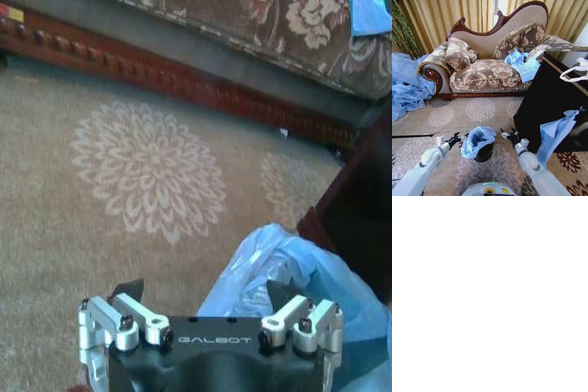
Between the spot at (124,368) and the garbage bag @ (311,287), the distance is 0.27 meters.
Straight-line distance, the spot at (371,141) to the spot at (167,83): 0.57 meters.
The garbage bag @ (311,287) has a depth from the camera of 0.32 meters.
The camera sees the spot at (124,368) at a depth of 0.11 meters.
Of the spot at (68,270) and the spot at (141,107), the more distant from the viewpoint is the spot at (141,107).
